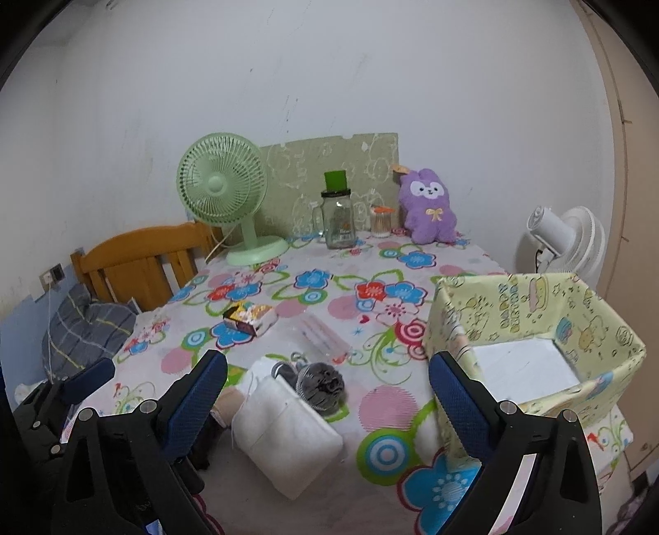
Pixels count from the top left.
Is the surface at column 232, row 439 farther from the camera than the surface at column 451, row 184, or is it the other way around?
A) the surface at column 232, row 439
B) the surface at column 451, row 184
B
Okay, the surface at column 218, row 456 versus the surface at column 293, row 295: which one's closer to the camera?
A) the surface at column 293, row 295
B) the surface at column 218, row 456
B
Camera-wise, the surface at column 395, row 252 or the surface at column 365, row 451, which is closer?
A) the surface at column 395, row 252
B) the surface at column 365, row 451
B
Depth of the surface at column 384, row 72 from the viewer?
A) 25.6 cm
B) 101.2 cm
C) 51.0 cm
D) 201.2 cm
C
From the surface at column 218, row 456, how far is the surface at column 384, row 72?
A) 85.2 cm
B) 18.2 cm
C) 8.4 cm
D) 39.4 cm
A
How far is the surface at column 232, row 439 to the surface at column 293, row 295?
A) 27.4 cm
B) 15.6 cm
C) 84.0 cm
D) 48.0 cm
A
